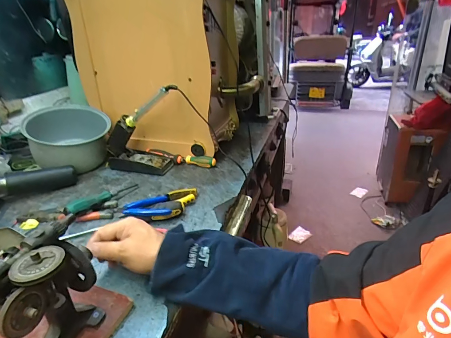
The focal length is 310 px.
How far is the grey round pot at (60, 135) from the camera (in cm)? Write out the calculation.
Opposite edges: (20, 128), (111, 128)
Physical size parallel to the image plane ≈ 25.4 cm
Size in the image = 111 − 20 = 91 px
Depth = focal length × physical size / size in the image = 310 × 25.4 / 91 = 86.5 cm
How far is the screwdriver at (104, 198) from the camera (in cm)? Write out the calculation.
Opposite edges: (63, 208), (138, 185)
Physical size parallel to the image plane ≈ 17.0 cm
Size in the image = √((138 − 63)² + (208 − 185)²) = 78 px
Depth = focal length × physical size / size in the image = 310 × 17.0 / 78 = 67.6 cm
